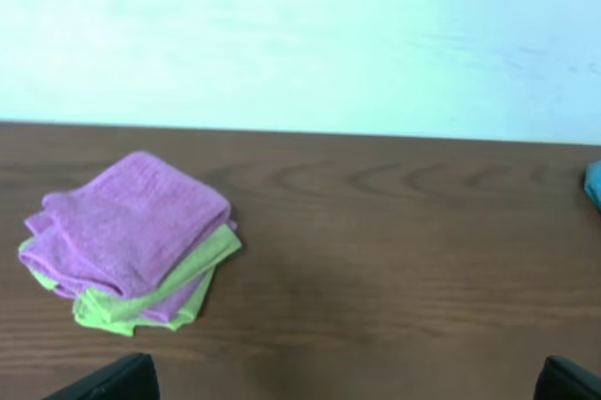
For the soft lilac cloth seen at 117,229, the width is 15.4 cm.
